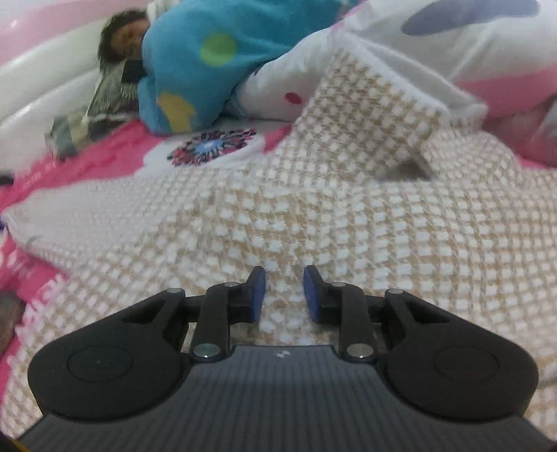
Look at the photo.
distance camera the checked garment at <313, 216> 15.1 centimetres
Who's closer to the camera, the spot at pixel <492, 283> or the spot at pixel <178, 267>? the spot at pixel <492, 283>
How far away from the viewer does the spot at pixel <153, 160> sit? 31.9 centimetres
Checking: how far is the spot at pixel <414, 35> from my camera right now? 16.4 centimetres
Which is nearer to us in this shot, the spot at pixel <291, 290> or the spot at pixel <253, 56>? the spot at pixel <291, 290>
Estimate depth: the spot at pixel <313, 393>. 4.4 centimetres
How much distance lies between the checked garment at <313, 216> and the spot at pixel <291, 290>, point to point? 4.7 centimetres
